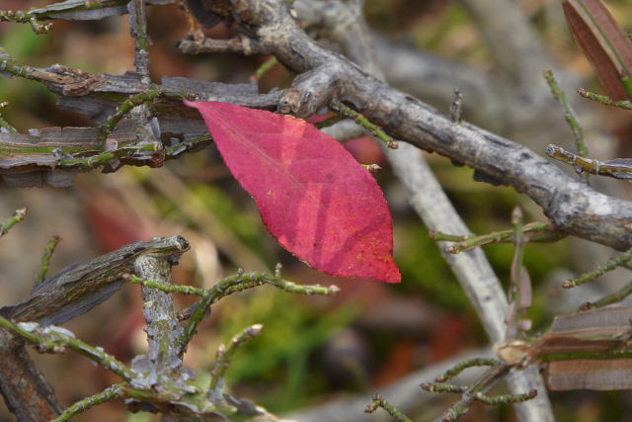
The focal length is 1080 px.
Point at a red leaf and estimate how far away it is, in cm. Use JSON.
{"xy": [307, 190], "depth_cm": 18.1}
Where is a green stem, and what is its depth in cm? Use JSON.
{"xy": [242, 286], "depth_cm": 17.3}
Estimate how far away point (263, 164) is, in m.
0.181
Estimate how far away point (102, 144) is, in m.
0.188
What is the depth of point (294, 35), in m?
0.201
